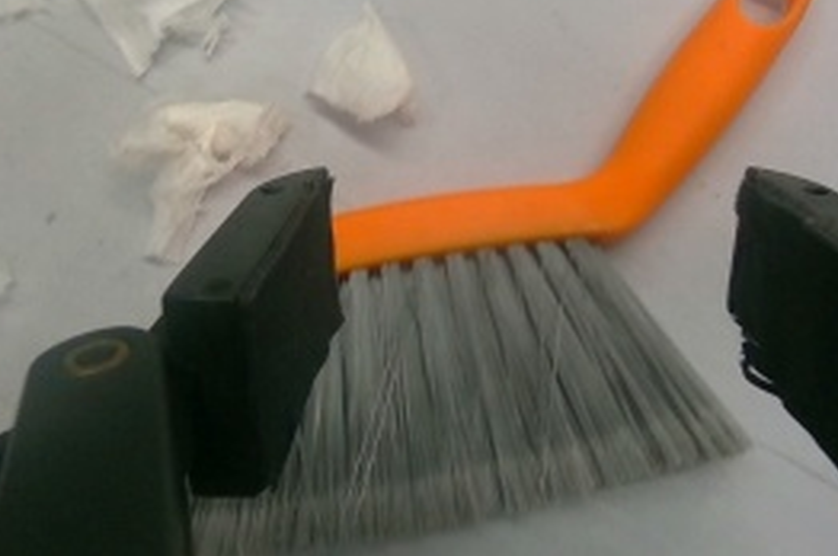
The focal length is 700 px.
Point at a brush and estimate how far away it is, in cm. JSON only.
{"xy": [510, 397], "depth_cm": 16.6}
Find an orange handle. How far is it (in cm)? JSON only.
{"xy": [593, 206], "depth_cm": 18.0}
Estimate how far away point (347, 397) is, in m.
0.17
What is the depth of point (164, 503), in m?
0.05
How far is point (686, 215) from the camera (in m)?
0.20
